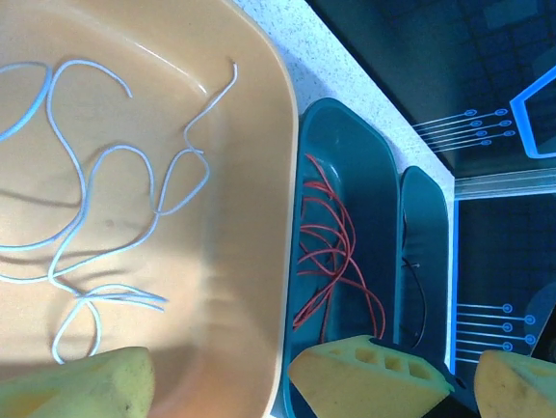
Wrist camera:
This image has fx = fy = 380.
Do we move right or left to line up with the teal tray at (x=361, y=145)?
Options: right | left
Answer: right
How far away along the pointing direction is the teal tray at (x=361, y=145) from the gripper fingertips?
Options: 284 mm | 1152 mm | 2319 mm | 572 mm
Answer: 284 mm
